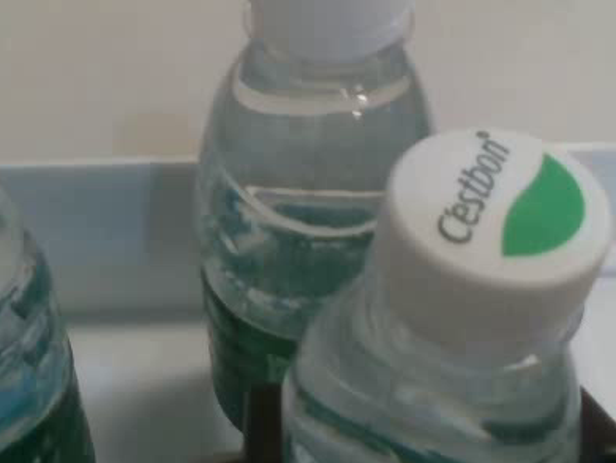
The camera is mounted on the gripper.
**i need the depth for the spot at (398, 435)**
151 mm

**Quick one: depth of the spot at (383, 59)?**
192 mm

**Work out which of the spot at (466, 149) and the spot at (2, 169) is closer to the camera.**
The spot at (466, 149)

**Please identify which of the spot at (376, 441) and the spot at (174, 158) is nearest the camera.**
The spot at (376, 441)

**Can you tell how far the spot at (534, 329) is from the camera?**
136 mm

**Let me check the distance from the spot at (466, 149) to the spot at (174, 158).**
169 mm

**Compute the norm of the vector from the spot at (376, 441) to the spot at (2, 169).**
187 mm

